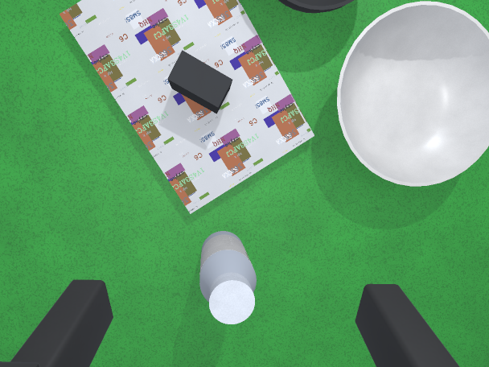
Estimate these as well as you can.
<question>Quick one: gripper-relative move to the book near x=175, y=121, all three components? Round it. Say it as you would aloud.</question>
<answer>Five centimetres to the left, three centimetres up and eighteen centimetres forward.</answer>
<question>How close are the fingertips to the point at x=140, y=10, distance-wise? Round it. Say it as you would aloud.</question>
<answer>Twenty-six centimetres.</answer>
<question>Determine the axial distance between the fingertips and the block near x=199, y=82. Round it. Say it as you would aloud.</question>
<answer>Sixteen centimetres.</answer>
